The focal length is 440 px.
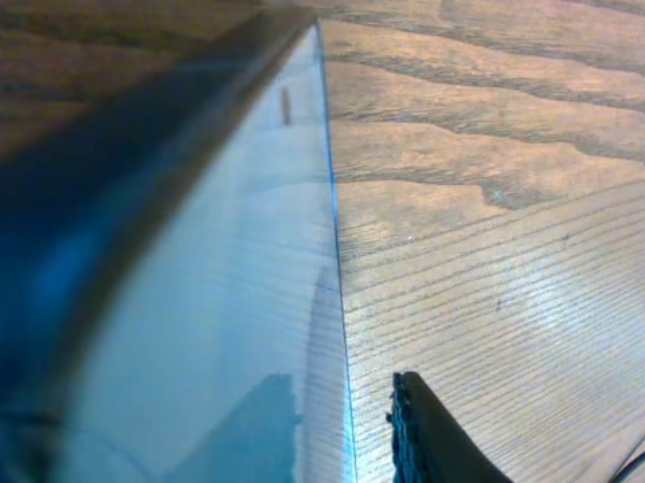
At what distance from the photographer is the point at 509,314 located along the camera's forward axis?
0.16 metres

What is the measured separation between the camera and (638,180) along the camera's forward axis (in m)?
0.17

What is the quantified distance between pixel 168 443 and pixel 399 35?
0.367ft

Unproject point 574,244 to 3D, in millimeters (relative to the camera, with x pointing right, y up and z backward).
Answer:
(99, -1, -165)

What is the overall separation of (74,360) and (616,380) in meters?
0.26

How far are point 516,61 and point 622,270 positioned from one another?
127mm

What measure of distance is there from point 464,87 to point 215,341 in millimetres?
91

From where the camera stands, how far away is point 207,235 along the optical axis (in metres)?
0.09

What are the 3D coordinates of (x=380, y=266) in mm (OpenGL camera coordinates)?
(16, -7, -121)

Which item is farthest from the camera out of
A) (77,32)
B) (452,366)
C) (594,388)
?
(594,388)

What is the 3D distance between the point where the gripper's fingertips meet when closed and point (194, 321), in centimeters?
3.7

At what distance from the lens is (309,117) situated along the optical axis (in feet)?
0.32

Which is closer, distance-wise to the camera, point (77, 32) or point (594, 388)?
point (77, 32)

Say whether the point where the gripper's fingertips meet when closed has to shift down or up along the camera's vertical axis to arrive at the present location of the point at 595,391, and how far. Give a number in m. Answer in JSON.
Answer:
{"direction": "down", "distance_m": 0.046}

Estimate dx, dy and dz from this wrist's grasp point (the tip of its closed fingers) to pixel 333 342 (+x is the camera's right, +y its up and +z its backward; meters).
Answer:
(-0.001, 0.005, -0.027)

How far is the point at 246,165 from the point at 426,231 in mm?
58

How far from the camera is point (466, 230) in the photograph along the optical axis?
133 millimetres

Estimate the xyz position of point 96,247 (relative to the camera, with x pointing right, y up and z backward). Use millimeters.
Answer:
(-43, -1, -85)

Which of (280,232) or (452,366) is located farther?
(452,366)

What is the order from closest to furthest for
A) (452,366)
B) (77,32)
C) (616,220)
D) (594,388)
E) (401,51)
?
(77,32)
(401,51)
(452,366)
(616,220)
(594,388)

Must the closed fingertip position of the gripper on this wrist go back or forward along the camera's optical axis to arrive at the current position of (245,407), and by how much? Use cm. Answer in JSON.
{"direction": "forward", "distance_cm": 2.2}

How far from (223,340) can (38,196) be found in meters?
0.05

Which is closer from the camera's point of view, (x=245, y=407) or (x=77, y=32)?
(x=77, y=32)

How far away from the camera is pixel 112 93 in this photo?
3.08 inches

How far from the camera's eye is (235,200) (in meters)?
0.10

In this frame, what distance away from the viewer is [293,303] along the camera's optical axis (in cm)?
11.2

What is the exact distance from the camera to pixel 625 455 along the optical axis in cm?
28.1
